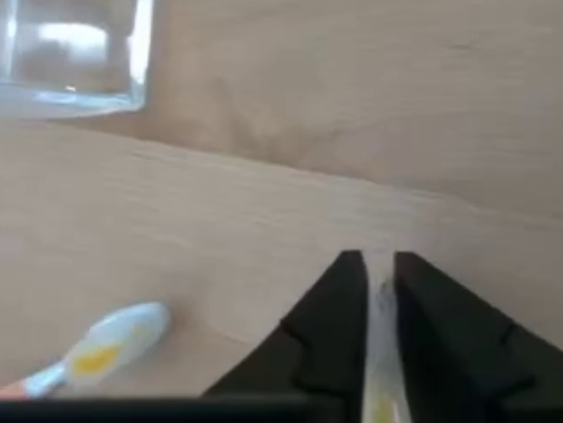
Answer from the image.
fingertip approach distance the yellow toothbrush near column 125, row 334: 2.5 cm
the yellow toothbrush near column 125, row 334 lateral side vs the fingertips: left
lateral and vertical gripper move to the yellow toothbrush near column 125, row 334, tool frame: left by 6.3 cm / down by 3.1 cm
